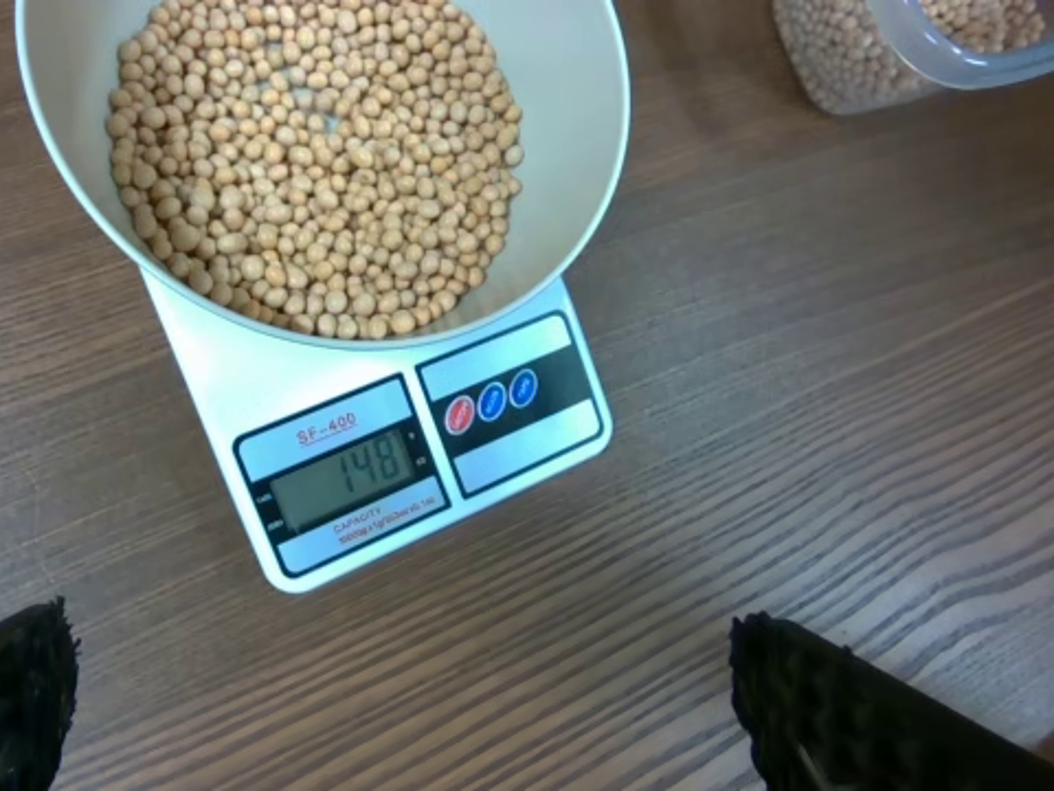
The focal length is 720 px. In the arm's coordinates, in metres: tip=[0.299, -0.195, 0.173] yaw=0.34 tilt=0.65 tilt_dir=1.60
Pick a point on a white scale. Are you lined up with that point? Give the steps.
White scale: pixel (372, 442)
Going straight down, the gripper lands at: (313, 559)
Gap right in the image ≈ 0.020 m
Gap up in the image ≈ 0.043 m
Image right, in the arm's axes = (cos(yaw), sin(yaw)) = (cos(0.34), sin(0.34)) = (0.943, 0.333)
Image up, in the arm's axes = (-sin(yaw), cos(yaw)) = (-0.333, 0.943)
Move = gap right * image right + gap up * image up = 0.020 * (0.943, 0.333) + 0.043 * (-0.333, 0.943) = (0.005, 0.047) m
Target = tip + move = (0.299, -0.195) + (0.005, 0.047) = (0.304, -0.148) m
Length of the move = sqrt(0.005^2 + 0.047^2) = 0.047 m
Lined up (within 0.02 m)? 0.047 >= 0.02, so no
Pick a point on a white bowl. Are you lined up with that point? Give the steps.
White bowl: pixel (558, 42)
Going straight down, the gripper lands at: (313, 559)
Gap right in the image ≈ 0.070 m
Gap up in the image ≈ 0.171 m
Image right, in the arm's axes = (cos(yaw), sin(yaw)) = (cos(0.34), sin(0.34)) = (0.943, 0.333)
Image up, in the arm's axes = (-sin(yaw), cos(yaw)) = (-0.333, 0.943)
Move = gap right * image right + gap up * image up = 0.070 * (0.943, 0.333) + 0.171 * (-0.333, 0.943) = (0.009, 0.185) m
Target = tip + move = (0.299, -0.195) + (0.009, 0.185) = (0.308, -0.010) m
Length of the move = sqrt(0.009^2 + 0.185^2) = 0.185 m
Lined up (within 0.02 m)? 0.185 >= 0.02, so no
